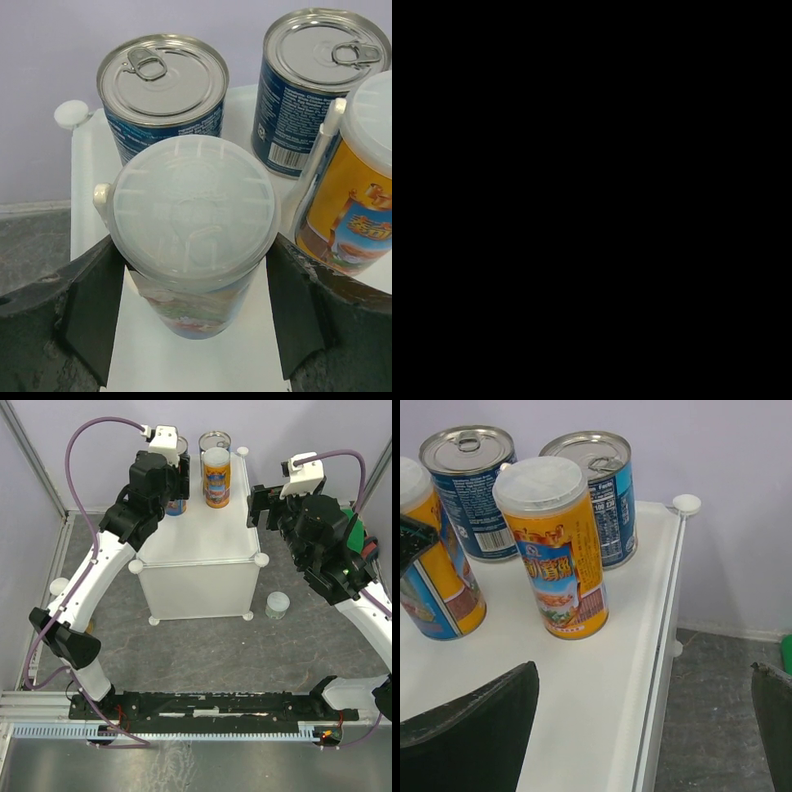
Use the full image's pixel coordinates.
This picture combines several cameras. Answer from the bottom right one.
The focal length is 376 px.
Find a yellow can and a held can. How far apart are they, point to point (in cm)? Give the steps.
Yellow can: pixel (554, 544), depth ≈ 26.6 cm
Held can: pixel (427, 563), depth ≈ 28.6 cm
Offset across the image ≈ 10.3 cm
Depth offset = 28.6 - 26.6 = 2.0 cm
Straight-line distance = √(offset across the image² + depth offset²) = √(10.3² + 2.0²) = 10.5 cm
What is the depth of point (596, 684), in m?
0.316
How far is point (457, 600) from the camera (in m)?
0.327
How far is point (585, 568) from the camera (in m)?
0.302
